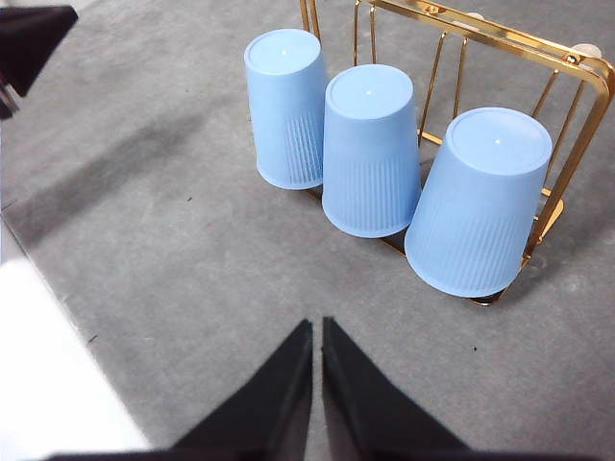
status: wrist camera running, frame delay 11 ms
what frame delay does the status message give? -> the frame delay is 11 ms.
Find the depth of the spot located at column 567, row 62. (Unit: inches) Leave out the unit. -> 9
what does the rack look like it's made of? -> it looks like it's made of shiny metal wire.
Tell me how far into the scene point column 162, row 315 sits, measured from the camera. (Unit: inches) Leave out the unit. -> 15
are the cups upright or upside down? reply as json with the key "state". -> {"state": "upside down"}
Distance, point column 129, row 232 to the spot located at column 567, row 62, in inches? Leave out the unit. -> 15
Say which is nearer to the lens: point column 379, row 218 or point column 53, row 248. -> point column 379, row 218
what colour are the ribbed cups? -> they're light blue.
